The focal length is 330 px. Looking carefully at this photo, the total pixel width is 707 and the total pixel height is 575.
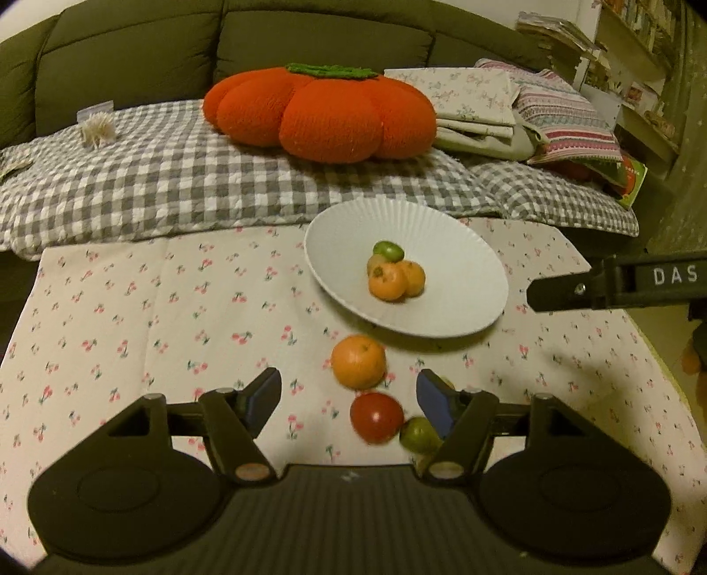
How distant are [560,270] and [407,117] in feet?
1.03

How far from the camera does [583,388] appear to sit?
0.28 meters

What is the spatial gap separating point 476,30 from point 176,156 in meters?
1.01

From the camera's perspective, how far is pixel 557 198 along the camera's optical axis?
0.55 m

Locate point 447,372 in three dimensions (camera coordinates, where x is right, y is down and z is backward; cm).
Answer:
(8.7, 6.6, -27.6)

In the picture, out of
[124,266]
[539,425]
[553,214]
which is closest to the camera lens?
[539,425]

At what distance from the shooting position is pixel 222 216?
36.3 centimetres

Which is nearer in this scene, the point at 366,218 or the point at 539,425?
the point at 539,425

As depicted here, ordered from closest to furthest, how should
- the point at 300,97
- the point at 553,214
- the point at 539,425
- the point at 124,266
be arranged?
the point at 539,425, the point at 124,266, the point at 300,97, the point at 553,214

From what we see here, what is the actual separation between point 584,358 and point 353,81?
0.48 meters

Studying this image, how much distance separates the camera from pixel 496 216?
472mm

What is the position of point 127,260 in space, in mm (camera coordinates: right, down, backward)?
(-257, -43, -317)

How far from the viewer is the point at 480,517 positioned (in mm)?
46

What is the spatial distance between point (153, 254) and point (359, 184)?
0.908 ft

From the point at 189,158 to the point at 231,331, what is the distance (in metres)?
0.25

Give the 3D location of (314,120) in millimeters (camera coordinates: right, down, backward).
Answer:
(-41, -209, -348)

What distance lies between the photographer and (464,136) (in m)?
0.58

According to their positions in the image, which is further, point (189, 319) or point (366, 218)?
point (366, 218)

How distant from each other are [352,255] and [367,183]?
138mm

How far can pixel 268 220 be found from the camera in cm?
37.9

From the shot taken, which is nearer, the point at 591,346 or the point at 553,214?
the point at 591,346

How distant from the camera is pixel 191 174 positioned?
1.170ft

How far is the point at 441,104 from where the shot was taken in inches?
23.12
